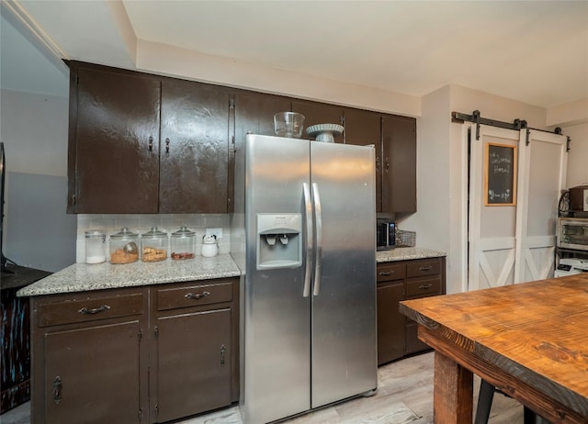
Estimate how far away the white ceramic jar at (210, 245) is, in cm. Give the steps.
Edges: (209, 234), (209, 257)
True size ≈ 20.3 cm
Size in pixels = 257 - 234 = 23 px
Focal length ≈ 260 px
Depth = focal length · true size / size in pixels = 260 · 20.3 / 23 = 229.5 cm
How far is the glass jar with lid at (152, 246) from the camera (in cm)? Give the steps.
Edges: (154, 226), (154, 262)
True size ≈ 28.9 cm
Size in pixels = 262 - 226 = 36 px
Depth = focal length · true size / size in pixels = 260 · 28.9 / 36 = 208.7 cm
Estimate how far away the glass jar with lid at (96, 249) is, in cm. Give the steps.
Edges: (95, 230), (95, 264)
True size ≈ 25.5 cm
Size in pixels = 264 - 230 = 34 px
Depth = focal length · true size / size in pixels = 260 · 25.5 / 34 = 195.0 cm
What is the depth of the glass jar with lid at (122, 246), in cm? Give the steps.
Edges: (124, 227), (124, 264)
True size ≈ 28.2 cm
Size in pixels = 264 - 227 = 37 px
Depth = focal length · true size / size in pixels = 260 · 28.2 / 37 = 198.2 cm
